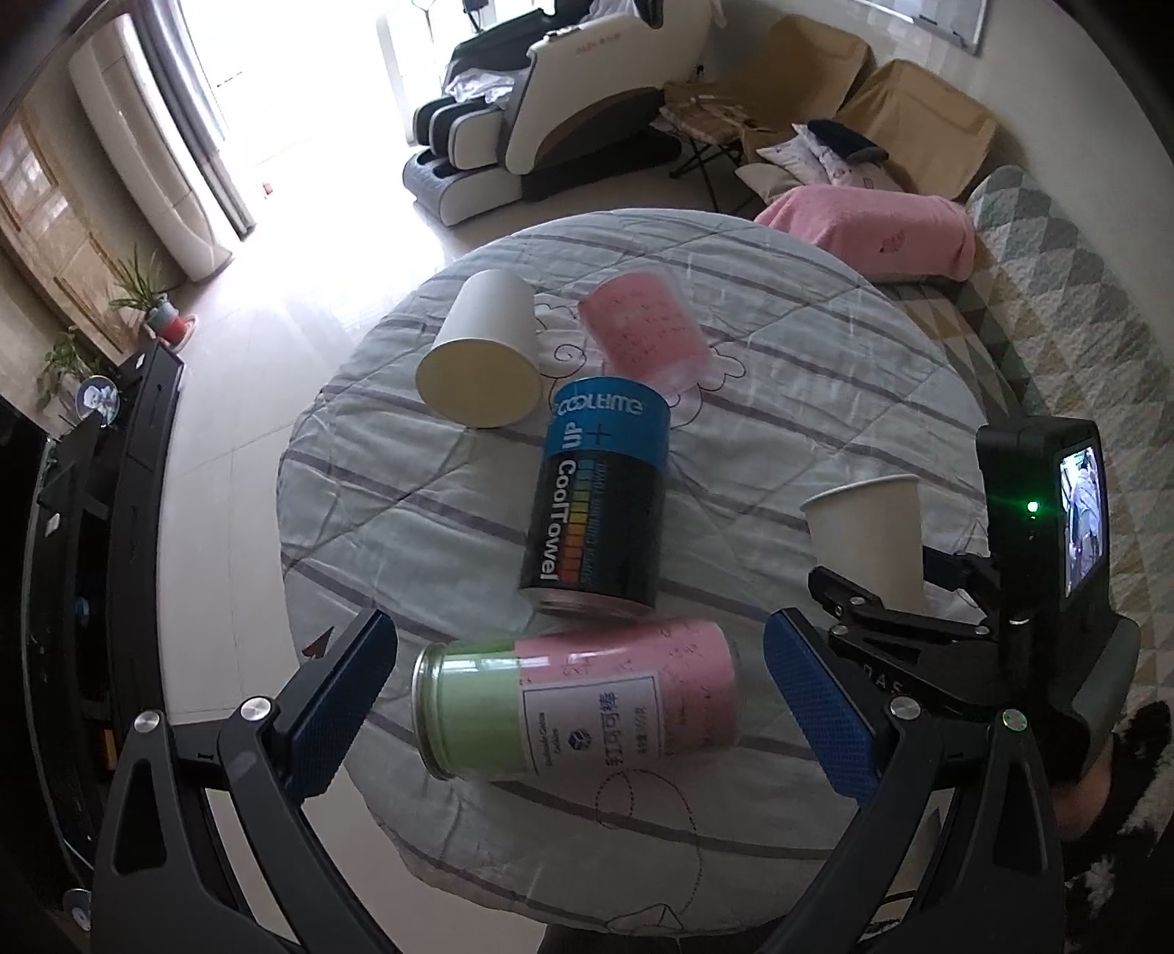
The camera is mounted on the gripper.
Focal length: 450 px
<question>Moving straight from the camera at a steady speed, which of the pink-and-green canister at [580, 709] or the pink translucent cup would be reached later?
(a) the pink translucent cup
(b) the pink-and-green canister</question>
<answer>(a)</answer>
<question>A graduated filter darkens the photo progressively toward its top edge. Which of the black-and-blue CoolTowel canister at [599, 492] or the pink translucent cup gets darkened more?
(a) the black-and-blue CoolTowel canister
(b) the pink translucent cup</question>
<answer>(b)</answer>
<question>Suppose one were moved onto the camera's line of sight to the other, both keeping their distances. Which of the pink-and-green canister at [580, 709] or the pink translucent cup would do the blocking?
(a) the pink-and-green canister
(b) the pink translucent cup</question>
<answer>(a)</answer>
